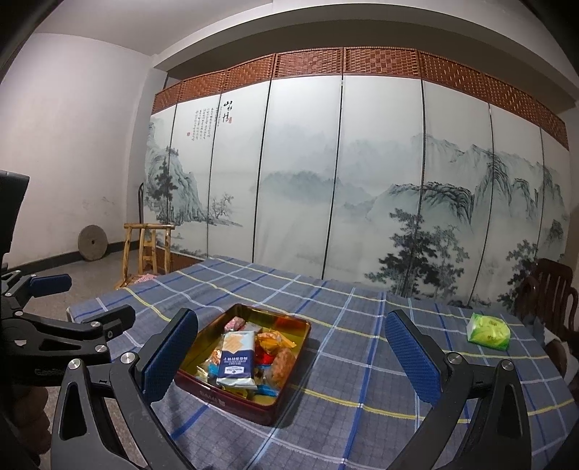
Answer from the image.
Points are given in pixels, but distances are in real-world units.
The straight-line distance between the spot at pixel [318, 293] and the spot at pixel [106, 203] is 10 feet.
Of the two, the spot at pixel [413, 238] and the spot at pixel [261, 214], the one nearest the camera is the spot at pixel [413, 238].
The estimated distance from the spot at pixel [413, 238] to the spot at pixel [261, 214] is 3 feet.
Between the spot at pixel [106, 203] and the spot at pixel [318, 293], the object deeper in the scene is the spot at pixel [106, 203].
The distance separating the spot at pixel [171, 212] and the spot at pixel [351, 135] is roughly 5 feet.
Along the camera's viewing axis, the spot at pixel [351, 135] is 4 feet out.
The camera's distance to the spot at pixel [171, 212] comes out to 6 feet.
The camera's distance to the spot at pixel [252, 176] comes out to 5 feet.
